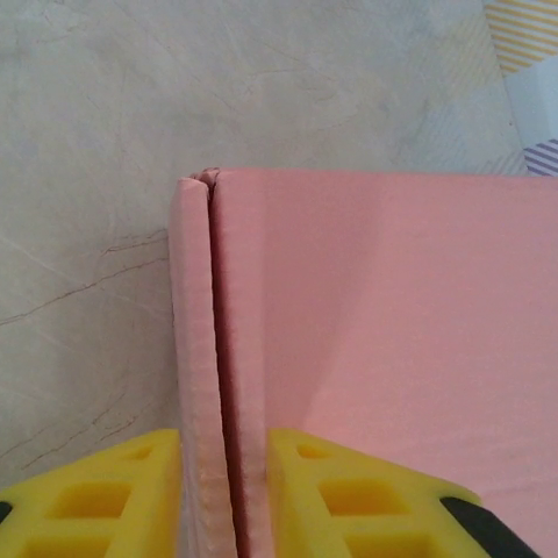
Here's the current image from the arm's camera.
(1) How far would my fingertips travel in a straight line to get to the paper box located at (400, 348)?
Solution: About 5.8 cm.
